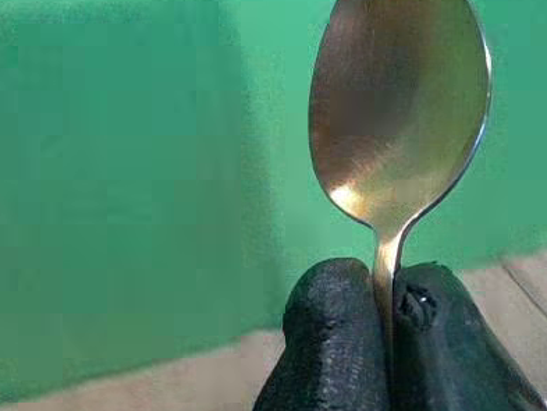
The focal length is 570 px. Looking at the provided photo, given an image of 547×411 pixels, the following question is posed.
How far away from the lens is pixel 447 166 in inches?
4.02

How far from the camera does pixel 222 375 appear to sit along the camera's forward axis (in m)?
0.30

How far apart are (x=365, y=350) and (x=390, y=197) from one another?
0.147ft

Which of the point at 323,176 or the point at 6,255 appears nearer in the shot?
the point at 323,176

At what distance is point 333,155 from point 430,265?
0.03 metres

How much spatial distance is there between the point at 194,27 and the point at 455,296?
182 millimetres

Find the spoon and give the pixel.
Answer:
(401, 78)

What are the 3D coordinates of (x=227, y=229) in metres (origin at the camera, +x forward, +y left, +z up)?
(0.277, 0.022, -0.012)

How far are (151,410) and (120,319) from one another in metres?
0.05

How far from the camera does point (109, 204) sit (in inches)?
10.09

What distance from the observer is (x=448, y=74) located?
10.4cm

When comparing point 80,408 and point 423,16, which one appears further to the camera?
point 80,408

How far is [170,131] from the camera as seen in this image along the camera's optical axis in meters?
0.25

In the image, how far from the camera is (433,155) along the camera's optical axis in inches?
4.10

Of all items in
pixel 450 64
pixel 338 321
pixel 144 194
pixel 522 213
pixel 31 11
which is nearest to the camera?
pixel 338 321

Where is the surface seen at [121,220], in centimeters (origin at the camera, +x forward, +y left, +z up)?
(26.1, 6.7, -0.7)

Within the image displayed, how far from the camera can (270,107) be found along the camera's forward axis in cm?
25.4

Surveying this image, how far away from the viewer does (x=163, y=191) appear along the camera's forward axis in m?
0.26
